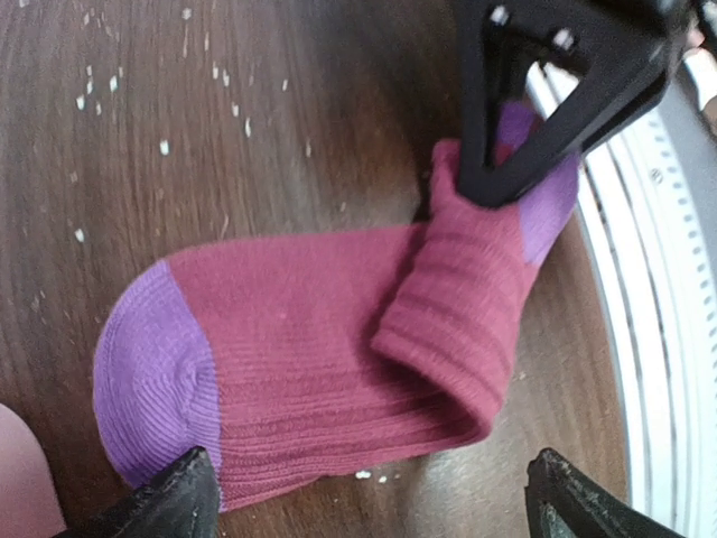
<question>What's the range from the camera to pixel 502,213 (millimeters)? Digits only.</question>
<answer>111</answer>
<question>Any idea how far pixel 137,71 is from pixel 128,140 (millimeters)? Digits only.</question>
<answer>33</answer>
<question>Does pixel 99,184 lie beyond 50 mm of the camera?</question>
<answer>Yes</answer>
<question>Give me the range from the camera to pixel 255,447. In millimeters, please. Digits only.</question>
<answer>99</answer>
